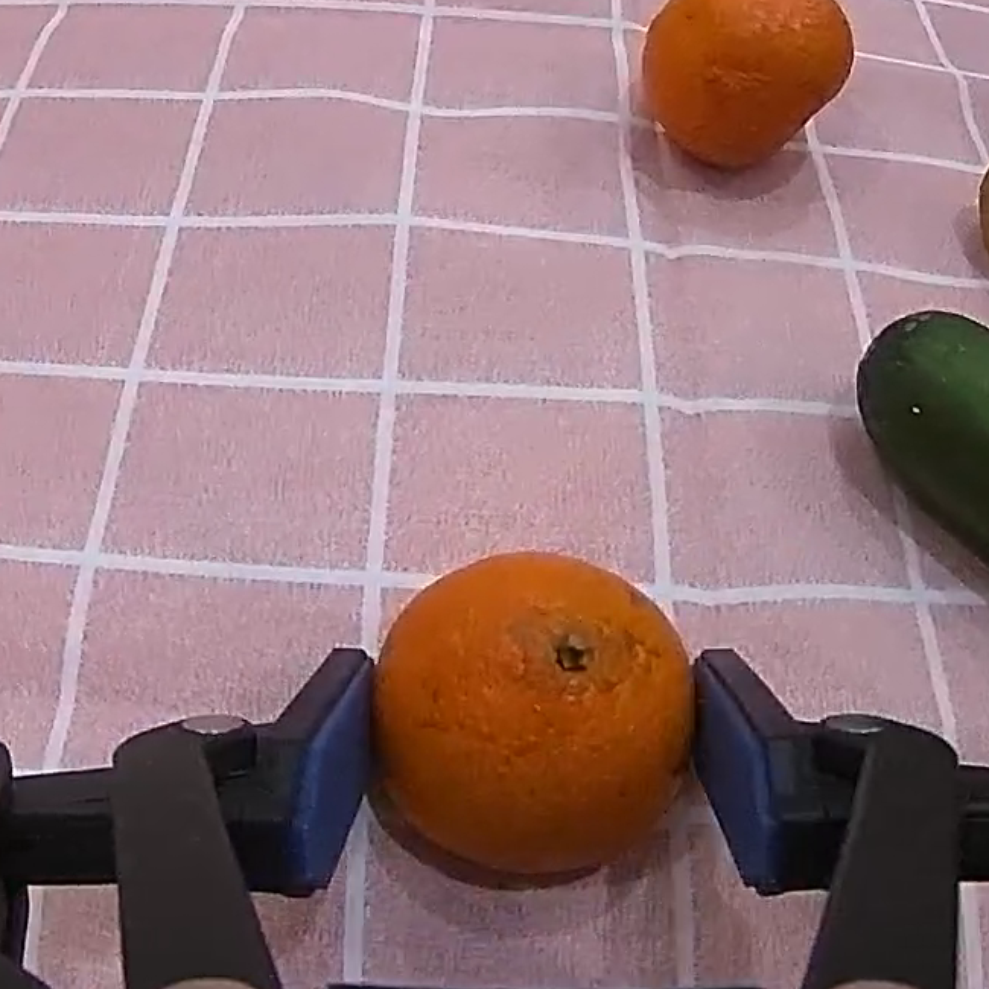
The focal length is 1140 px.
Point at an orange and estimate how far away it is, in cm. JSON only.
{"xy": [533, 711], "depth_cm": 13.9}
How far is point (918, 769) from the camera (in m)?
0.094
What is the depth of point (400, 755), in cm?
14.5
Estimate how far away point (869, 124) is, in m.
0.269
